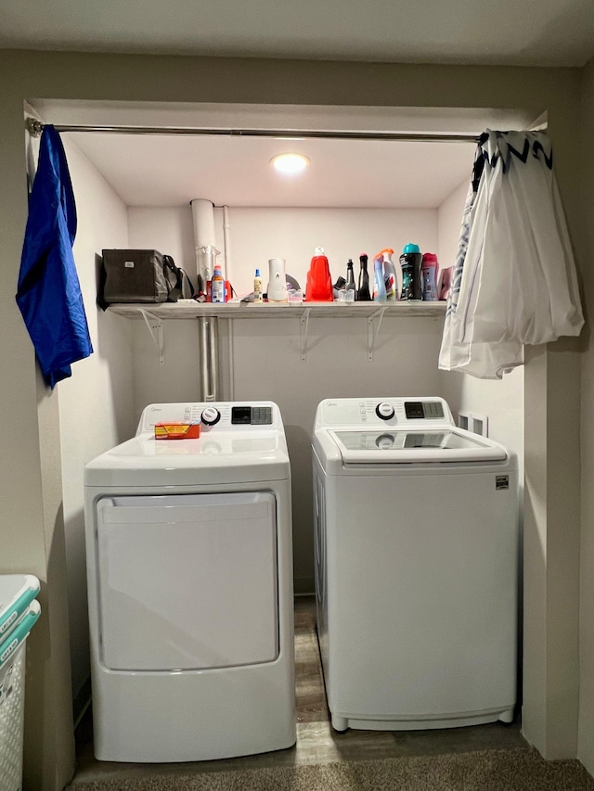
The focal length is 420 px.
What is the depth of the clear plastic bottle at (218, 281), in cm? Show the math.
Edge pixels: (217, 264), (217, 303)
Actual span ≈ 19.8 cm
Apparent span = 303 - 264 = 39 px
Depth = focal length · actual span / apparent span = 420 · 19.8 / 39 = 213.2 cm
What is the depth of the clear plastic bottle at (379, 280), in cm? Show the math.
Edge pixels: (379, 253), (379, 302)
Actual span ≈ 25.4 cm
Apparent span = 302 - 253 = 49 px
Depth = focal length · actual span / apparent span = 420 · 25.4 / 49 = 217.7 cm
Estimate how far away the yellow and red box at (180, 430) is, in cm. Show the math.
Edge pixels: (154, 431), (200, 431)
Actual span ≈ 20.7 cm
Apparent span = 200 - 154 = 46 px
Depth = focal length · actual span / apparent span = 420 · 20.7 / 46 = 189.0 cm
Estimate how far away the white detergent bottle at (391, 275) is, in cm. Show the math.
Edge pixels: (387, 248), (392, 301)
Actual span ≈ 27.7 cm
Apparent span = √((392 - 387)² + (301 - 248)²) = 53 px
Depth = focal length · actual span / apparent span = 420 · 27.7 / 53 = 219.5 cm
